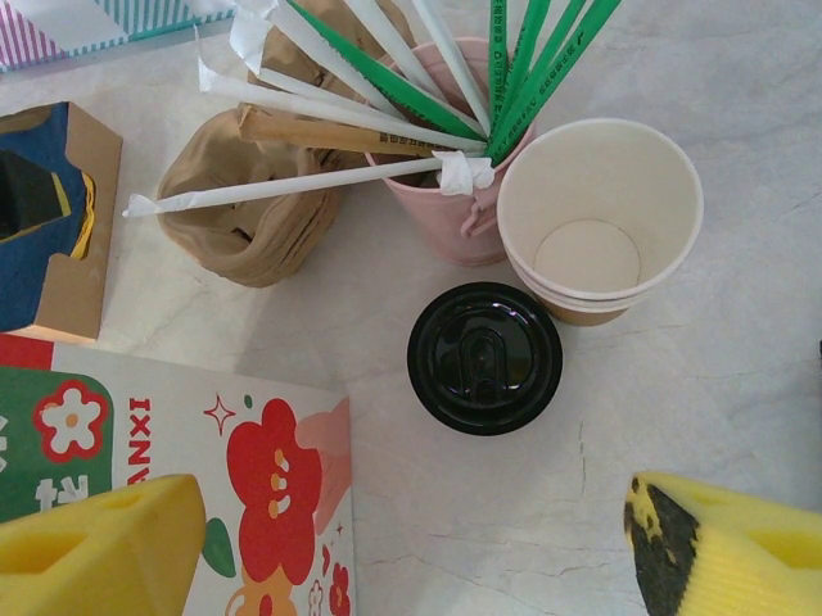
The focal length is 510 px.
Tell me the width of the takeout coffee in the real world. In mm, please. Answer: 91 millimeters
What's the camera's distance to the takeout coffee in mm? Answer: 312 millimeters
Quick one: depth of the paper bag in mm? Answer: 236 millimeters
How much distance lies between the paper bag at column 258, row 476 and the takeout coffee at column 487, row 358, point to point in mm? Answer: 150 millimeters
